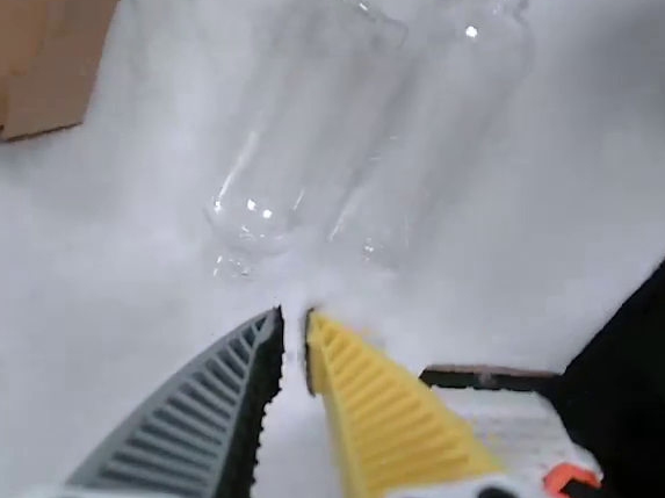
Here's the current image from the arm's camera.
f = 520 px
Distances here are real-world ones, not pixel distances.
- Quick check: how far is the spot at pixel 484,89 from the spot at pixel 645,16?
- Roughly 6.3 cm in a straight line.
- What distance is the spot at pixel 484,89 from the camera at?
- That's 20.6 cm.
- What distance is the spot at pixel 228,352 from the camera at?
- The camera is 11.2 cm from the spot at pixel 228,352.
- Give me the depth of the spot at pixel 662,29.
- Depth: 19.7 cm.
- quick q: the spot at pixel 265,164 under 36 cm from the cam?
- Yes
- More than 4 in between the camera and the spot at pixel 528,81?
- Yes
